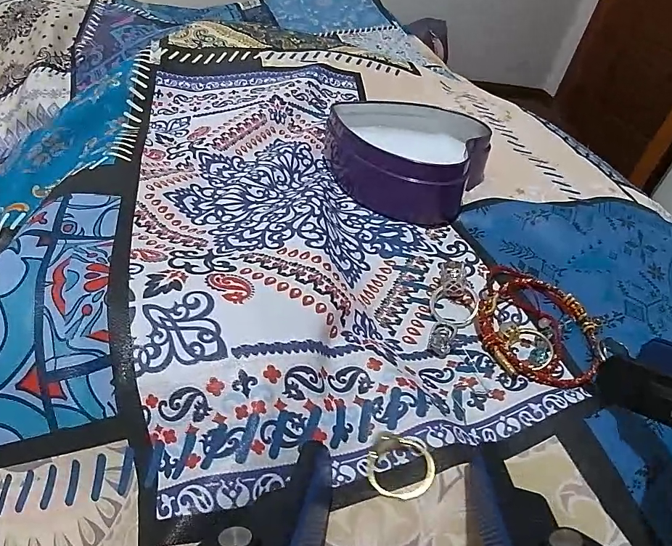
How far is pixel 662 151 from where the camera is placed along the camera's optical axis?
965mm

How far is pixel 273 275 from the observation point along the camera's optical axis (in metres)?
0.159

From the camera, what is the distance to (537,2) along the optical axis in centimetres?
160.1

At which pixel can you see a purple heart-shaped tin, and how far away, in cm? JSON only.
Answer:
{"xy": [405, 163], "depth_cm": 21.1}

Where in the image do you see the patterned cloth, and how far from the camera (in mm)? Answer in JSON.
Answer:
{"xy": [228, 253], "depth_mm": 174}

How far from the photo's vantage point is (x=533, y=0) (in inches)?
62.65

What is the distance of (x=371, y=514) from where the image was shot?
105mm

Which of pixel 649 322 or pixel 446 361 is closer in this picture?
pixel 446 361

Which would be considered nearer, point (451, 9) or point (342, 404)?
point (342, 404)

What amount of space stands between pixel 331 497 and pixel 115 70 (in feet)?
1.073

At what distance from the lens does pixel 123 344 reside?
124 millimetres

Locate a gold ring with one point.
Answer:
(399, 465)

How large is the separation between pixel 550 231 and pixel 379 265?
10.4 cm

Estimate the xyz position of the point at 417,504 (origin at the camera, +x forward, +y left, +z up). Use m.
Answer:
(0.109, -0.021, -0.063)

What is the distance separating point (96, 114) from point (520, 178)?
0.945ft

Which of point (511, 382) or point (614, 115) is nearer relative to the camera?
point (511, 382)

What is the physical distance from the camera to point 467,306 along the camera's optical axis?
0.190 metres

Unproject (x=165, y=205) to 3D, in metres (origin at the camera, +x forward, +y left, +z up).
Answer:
(0.198, 0.080, 0.033)

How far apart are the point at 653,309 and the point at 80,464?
0.867ft

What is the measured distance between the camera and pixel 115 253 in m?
0.154
